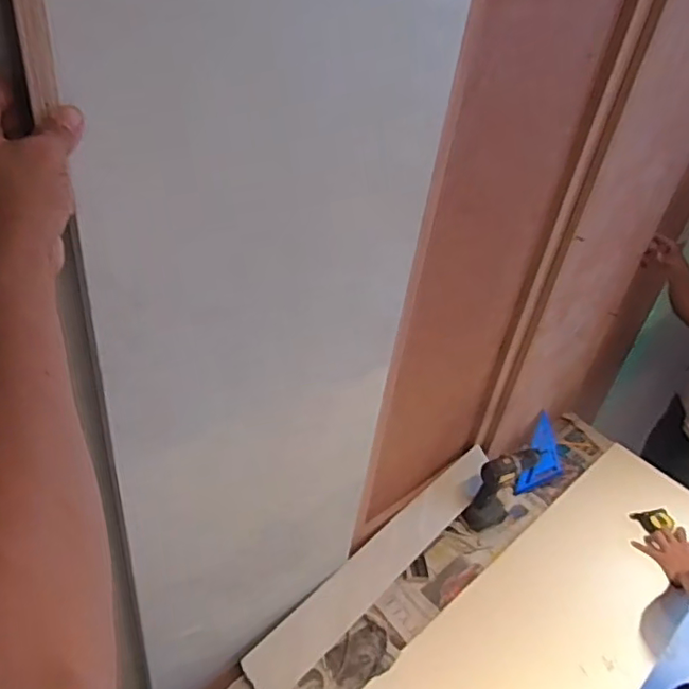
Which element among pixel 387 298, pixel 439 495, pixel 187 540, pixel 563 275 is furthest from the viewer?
pixel 439 495

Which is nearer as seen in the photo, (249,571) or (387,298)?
(387,298)

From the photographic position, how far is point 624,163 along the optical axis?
1.167 metres

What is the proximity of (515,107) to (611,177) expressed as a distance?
397 millimetres

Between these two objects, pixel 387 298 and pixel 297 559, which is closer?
pixel 387 298

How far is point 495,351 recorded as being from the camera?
128.8 centimetres

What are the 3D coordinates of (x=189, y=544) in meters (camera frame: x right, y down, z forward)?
(-0.257, 0.330, 0.978)

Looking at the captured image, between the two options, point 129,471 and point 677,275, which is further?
point 677,275

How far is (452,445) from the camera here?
1.389 metres

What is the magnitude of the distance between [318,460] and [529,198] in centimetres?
57.5

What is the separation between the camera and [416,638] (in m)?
1.243

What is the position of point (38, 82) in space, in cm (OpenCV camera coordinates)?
(-20.5, -17.6, 39.8)

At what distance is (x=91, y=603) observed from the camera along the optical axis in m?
0.276

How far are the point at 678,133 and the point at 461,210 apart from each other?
0.704 meters

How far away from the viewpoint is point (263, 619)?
113.6 cm

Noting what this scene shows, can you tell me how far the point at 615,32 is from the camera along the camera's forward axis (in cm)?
93.5

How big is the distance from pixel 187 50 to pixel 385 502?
1017 mm

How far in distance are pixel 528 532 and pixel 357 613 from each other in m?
0.496

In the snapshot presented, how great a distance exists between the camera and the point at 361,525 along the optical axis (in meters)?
1.251

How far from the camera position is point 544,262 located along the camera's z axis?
3.921 feet

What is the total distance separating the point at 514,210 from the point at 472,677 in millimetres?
912

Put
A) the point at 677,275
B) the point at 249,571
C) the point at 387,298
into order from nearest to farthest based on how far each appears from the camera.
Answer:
the point at 387,298 < the point at 249,571 < the point at 677,275

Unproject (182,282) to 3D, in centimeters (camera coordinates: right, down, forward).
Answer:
(-15.5, -5.9, 56.7)
